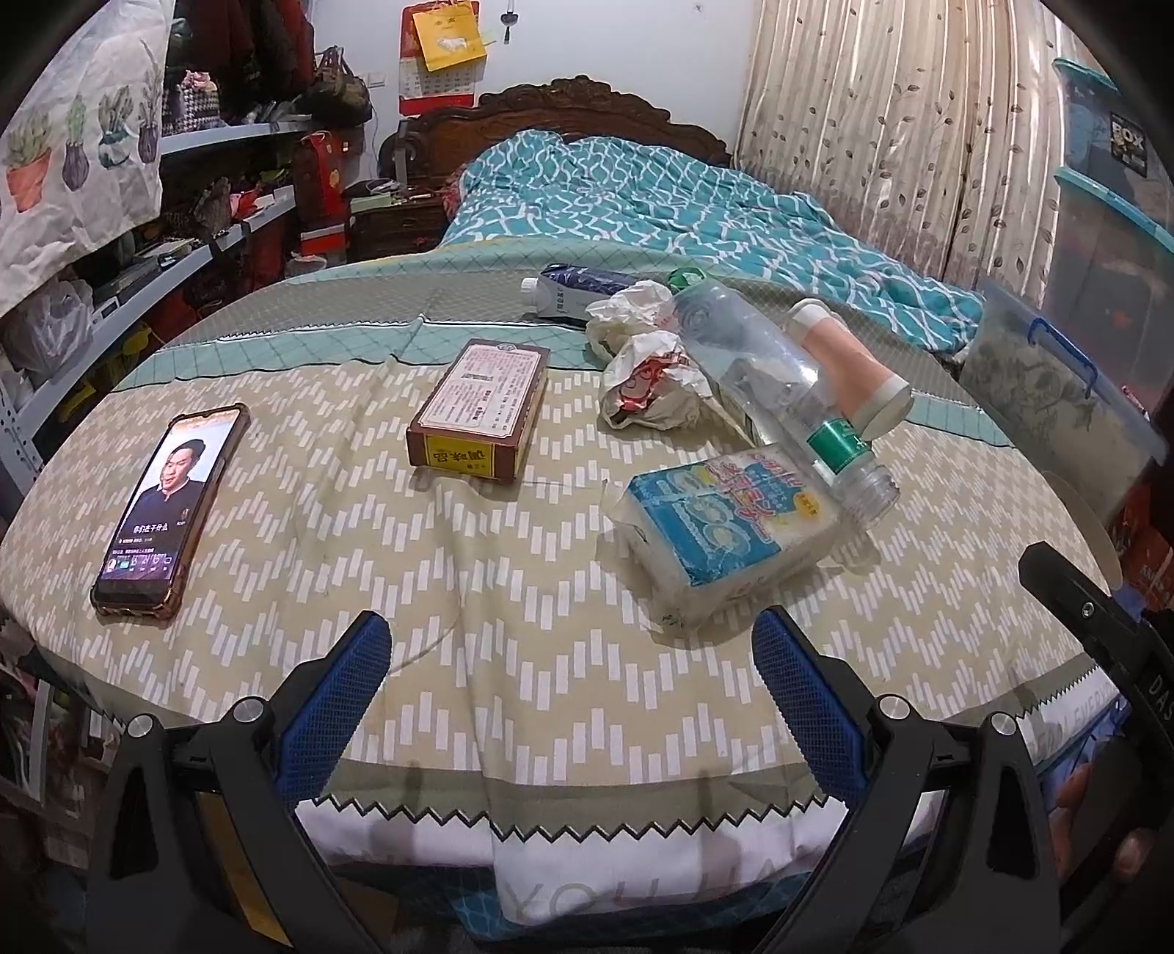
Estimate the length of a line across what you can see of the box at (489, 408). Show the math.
True size ≈ 6.2 cm
Endpoints: (429, 396), (535, 417)
Size in pixels = √((535 − 429)² + (417 − 396)²) = 108 px
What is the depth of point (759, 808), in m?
0.131
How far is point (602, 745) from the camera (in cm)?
15.1
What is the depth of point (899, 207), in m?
1.111
